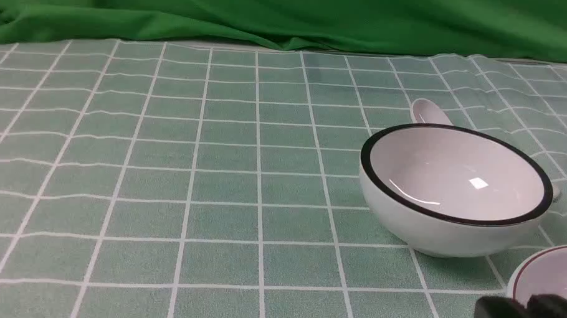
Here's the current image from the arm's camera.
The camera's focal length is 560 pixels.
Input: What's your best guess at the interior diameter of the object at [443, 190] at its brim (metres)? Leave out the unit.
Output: 0.105
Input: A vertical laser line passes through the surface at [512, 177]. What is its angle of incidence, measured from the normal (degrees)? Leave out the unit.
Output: 46
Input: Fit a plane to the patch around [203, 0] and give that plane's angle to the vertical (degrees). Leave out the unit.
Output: 7
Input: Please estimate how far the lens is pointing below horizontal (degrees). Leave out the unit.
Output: 32
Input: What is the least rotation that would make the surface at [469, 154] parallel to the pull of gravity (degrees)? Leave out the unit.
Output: 46
